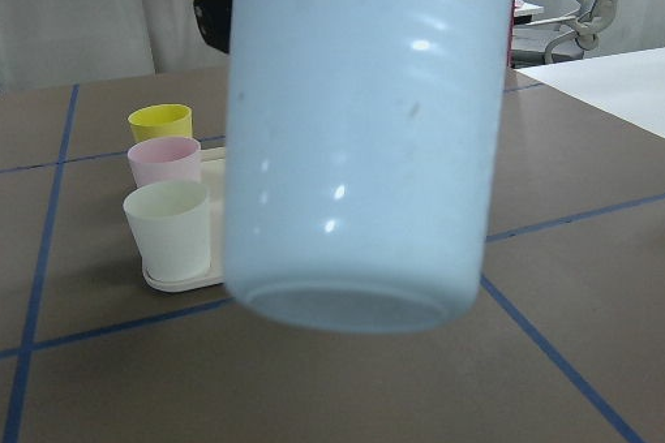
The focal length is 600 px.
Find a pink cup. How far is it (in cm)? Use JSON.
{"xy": [161, 159], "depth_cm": 67.9}
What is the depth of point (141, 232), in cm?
53.6
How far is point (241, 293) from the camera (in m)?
0.149
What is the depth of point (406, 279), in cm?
13.9
